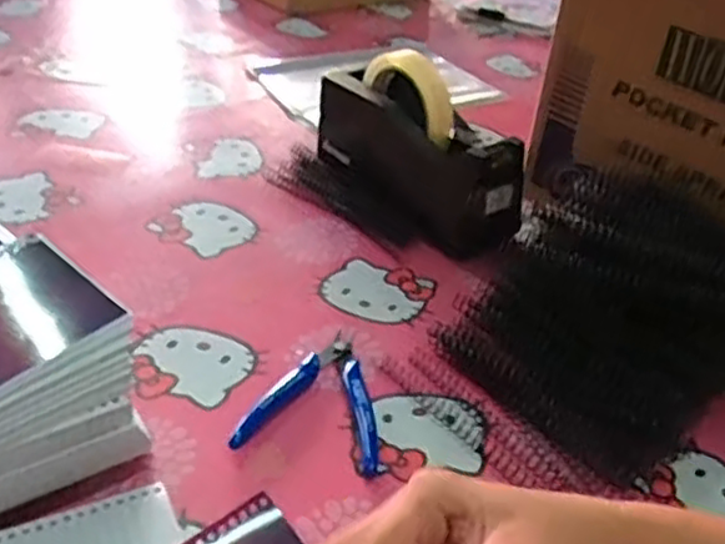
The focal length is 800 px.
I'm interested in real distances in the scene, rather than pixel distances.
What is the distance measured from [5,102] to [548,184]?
0.552m

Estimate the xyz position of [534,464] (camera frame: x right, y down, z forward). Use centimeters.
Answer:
(10.4, 11.6, 47.7)

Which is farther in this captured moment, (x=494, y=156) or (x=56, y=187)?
(x=56, y=187)

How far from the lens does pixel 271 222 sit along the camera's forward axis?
0.684m

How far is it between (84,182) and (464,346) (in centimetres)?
37.5

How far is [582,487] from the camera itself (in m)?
0.472

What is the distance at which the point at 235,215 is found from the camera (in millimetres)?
685

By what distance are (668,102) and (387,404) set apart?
31.3 centimetres

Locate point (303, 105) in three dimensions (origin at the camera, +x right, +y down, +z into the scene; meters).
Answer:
(-0.064, -0.184, 0.885)

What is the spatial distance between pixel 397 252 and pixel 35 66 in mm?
512

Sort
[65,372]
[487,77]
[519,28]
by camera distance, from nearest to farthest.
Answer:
[65,372]
[487,77]
[519,28]

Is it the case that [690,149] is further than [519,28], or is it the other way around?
[519,28]

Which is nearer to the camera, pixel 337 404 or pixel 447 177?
pixel 337 404

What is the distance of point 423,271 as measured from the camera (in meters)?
0.636

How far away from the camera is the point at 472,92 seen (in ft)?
3.266

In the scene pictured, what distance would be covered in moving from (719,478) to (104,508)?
1.176ft

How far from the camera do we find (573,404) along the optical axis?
0.502 m

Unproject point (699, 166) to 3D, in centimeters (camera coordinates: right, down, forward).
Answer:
(25.5, -8.0, 59.0)

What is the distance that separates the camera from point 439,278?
0.630 metres

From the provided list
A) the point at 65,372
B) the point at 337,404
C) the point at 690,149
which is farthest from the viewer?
the point at 690,149

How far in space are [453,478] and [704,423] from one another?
284 mm

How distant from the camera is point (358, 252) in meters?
0.652

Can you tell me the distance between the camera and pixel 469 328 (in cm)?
54.8
